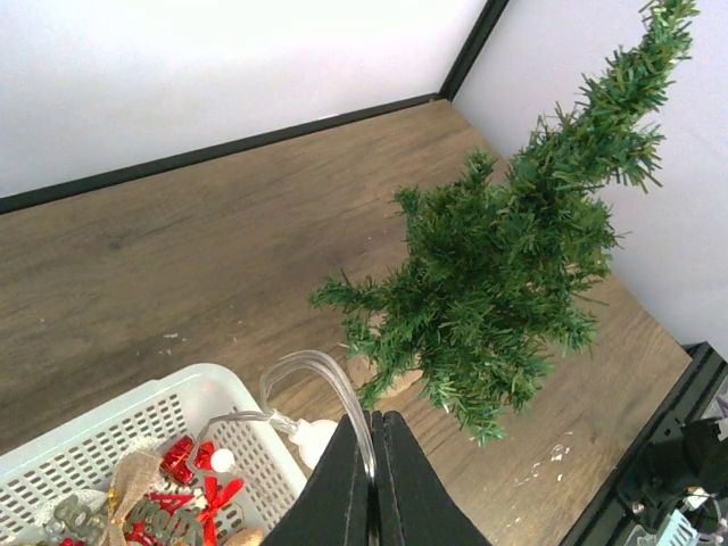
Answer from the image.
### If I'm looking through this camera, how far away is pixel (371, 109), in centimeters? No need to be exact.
90 cm

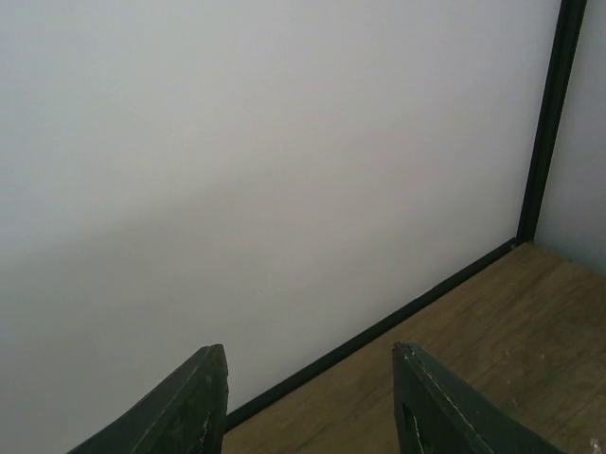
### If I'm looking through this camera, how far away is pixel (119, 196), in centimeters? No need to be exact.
41 cm

